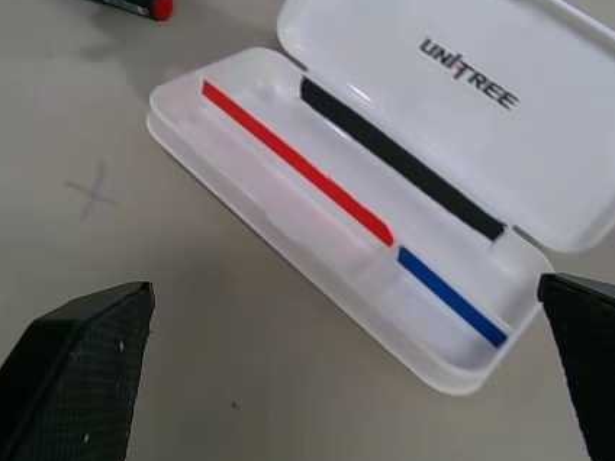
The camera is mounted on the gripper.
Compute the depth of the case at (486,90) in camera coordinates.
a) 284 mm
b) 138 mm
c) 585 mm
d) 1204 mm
a) 284 mm
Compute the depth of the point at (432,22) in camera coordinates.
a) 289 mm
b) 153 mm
a) 289 mm
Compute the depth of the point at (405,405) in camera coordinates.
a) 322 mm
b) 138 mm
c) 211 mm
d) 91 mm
c) 211 mm
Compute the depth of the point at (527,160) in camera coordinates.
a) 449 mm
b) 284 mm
b) 284 mm
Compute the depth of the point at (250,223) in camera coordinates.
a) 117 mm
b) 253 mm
b) 253 mm
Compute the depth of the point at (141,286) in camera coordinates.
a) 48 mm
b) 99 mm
b) 99 mm
